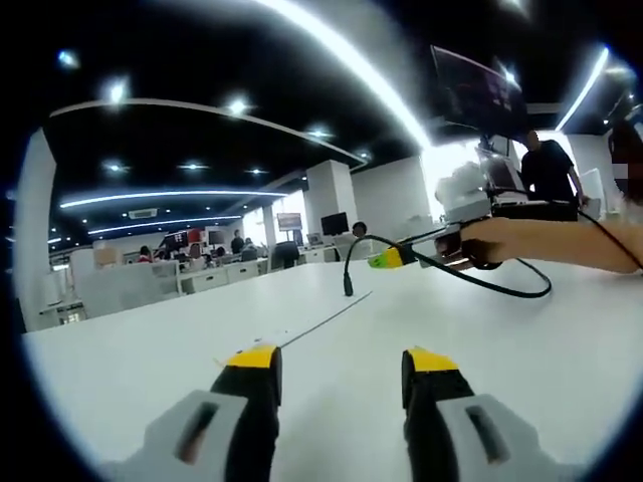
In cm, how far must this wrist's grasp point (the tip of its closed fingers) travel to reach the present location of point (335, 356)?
9.0

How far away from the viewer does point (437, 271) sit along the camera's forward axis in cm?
47.2

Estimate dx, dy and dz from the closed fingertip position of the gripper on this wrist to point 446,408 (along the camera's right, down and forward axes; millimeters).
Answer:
(46, 13, -67)

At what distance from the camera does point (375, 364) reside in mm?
169

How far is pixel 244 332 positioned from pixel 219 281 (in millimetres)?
1977

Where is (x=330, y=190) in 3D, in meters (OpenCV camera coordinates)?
(-0.138, -1.207, 4.355)

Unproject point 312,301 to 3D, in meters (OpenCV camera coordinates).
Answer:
(-0.046, 0.104, 0.400)

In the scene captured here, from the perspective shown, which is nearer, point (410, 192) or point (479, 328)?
point (479, 328)

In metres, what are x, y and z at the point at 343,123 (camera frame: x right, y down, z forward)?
(0.114, -2.198, 3.281)

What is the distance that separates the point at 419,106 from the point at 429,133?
3.319ft

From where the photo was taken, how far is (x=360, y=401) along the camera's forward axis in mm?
122

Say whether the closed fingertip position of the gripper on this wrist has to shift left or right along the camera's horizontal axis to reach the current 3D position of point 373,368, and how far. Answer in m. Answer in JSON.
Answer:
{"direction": "right", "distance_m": 0.035}

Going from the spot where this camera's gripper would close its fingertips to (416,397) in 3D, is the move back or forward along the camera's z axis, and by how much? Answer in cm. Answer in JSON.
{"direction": "back", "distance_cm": 5.4}

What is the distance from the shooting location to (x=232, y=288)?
663 millimetres

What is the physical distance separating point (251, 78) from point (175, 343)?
2846 mm

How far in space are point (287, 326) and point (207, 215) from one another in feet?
21.59

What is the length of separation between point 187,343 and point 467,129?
4872 millimetres

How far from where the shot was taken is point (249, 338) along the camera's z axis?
0.25 m

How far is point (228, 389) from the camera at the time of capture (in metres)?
0.07

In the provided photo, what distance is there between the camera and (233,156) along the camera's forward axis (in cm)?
366.9

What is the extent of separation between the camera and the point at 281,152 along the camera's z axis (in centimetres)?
405.4

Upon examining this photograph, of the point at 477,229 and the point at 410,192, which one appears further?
the point at 410,192

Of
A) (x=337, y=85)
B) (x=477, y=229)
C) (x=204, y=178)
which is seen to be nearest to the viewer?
(x=477, y=229)

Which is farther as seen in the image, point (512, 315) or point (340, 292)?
point (340, 292)

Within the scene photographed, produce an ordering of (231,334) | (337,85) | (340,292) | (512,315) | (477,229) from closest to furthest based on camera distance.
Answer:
(512,315) → (477,229) → (231,334) → (340,292) → (337,85)

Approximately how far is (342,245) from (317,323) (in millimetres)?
2438

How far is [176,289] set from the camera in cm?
152.3
